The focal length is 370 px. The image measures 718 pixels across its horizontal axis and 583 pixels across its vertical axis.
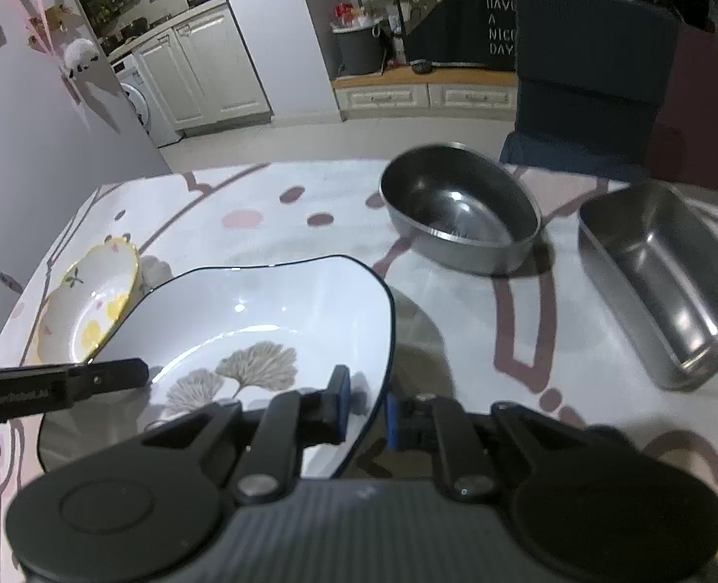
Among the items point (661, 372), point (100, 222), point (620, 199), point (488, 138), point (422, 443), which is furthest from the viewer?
point (488, 138)

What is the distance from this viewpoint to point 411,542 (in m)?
0.043

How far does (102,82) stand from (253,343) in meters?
0.984

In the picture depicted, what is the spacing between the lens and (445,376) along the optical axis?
208 mm

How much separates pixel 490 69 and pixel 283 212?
169.2 cm

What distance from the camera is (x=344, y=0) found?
155.9 centimetres

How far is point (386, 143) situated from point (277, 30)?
0.848 meters

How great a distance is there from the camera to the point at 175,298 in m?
0.206

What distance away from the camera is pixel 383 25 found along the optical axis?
1521 millimetres

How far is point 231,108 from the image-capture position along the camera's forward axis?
2048mm

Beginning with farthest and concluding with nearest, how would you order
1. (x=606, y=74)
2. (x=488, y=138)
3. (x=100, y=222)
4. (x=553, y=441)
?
(x=488, y=138), (x=606, y=74), (x=100, y=222), (x=553, y=441)

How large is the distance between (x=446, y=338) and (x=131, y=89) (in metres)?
2.757

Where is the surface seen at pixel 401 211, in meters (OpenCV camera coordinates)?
(0.029, -0.054, 0.244)

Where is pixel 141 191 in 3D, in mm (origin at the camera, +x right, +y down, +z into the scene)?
(-308, -142, 441)

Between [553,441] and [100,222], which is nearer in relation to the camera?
[553,441]

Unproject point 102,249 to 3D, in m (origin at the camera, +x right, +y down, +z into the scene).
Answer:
(-0.263, -0.043, 0.307)

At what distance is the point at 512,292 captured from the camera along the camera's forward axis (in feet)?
0.752

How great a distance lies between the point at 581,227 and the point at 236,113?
2.367 metres

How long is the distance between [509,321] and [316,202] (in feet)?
0.651

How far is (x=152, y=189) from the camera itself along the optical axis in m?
0.433

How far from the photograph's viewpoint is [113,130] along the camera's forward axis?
76.3 centimetres
